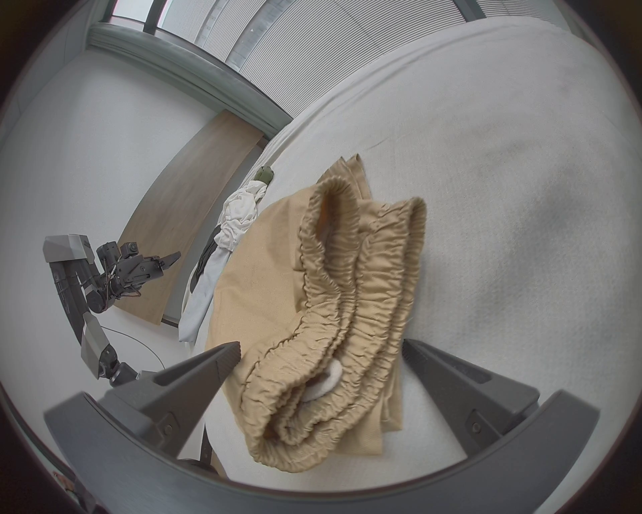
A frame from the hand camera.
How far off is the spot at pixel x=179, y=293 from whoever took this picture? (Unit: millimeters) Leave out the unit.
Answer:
789
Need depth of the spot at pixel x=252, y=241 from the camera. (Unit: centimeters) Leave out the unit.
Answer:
21.9
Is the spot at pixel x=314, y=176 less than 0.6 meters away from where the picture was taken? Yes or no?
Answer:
Yes
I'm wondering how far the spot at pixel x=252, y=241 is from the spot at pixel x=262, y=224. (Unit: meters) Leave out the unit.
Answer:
0.027
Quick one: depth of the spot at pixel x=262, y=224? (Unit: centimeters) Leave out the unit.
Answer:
22.2
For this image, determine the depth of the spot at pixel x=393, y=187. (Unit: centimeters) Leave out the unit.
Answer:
13.0
